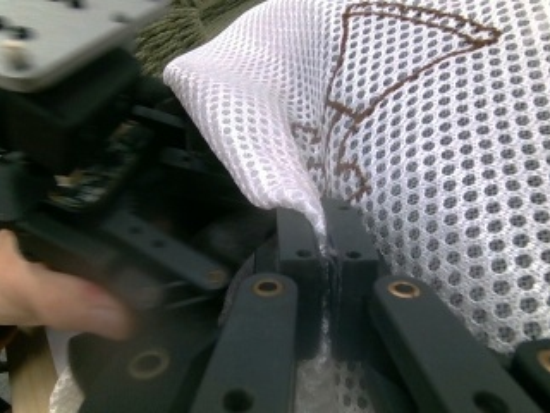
1. Can you see whether pixel (262, 93) or pixel (346, 203) is farther from the camera?
[A] pixel (346, 203) [B] pixel (262, 93)
[B]
2. Measure how far pixel (262, 93) and pixel (421, 265) are from each other.
[A] 4.6 cm [B] 2.6 cm [C] 8.2 cm [D] 1.4 cm
[C]
3. Of pixel (421, 265) and pixel (358, 181), which lies nearer to the camera?
[A] pixel (421, 265) [B] pixel (358, 181)
[A]
4. Who is nearer to the camera, pixel (172, 291) or pixel (0, 67)?
[A] pixel (0, 67) [B] pixel (172, 291)
[A]
5. Give me the depth of pixel (306, 228).
[A] 1.9 cm [B] 19.1 cm [C] 4.1 cm [D] 8.8 cm
[D]
6. What is the Euclidean distance between pixel (346, 203) and pixel (358, 181)?
2.1 cm.
